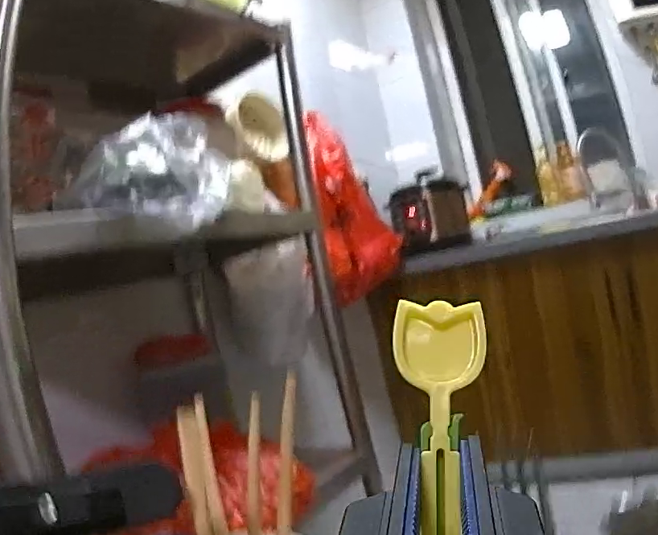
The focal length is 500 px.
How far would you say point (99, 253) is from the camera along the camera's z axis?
0.552 metres

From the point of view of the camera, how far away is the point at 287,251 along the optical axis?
938 mm

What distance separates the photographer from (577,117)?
183.6 cm

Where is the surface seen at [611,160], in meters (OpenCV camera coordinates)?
(1.047, -0.445, 1.644)

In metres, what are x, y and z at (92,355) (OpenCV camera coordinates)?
(-0.451, 0.144, 0.845)

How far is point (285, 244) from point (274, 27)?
0.416 metres

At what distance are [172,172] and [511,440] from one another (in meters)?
1.290

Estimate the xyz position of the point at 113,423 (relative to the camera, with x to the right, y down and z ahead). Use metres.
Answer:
(-0.415, 0.269, 0.835)

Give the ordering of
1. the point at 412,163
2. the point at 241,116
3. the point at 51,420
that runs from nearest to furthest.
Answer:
the point at 51,420, the point at 241,116, the point at 412,163

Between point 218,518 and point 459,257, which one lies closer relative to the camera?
point 218,518

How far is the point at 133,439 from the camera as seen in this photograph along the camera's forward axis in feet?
2.794

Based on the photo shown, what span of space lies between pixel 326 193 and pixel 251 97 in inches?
13.74

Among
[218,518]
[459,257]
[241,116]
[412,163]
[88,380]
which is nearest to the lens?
[218,518]

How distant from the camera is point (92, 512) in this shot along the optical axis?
109 mm

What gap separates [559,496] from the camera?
1246mm

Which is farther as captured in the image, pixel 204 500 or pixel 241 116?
pixel 241 116

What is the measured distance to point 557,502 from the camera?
1.220 metres

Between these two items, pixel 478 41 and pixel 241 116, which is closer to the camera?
pixel 241 116

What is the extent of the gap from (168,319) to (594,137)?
1612 mm

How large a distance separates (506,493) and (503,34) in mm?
2322

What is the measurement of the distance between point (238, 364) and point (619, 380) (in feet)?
3.395

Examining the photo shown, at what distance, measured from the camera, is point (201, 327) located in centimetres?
105.0

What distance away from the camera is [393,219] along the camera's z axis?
1700 millimetres
